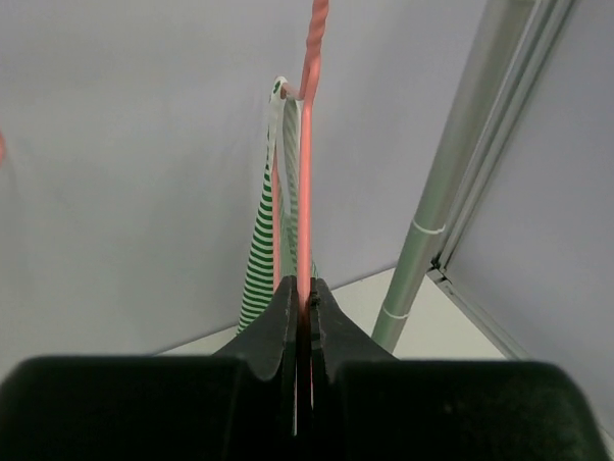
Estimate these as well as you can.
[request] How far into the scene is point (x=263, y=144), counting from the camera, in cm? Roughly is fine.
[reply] approx. 41 centimetres
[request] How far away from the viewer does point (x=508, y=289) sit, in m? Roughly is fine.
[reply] approx. 0.66 metres
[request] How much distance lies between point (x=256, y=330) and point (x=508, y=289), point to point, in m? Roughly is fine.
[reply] approx. 0.67 metres
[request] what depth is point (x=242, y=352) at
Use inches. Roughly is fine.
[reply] approx. 3 inches
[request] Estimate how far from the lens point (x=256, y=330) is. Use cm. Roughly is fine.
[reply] approx. 9 centimetres
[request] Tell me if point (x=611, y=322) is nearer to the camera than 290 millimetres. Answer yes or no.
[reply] no
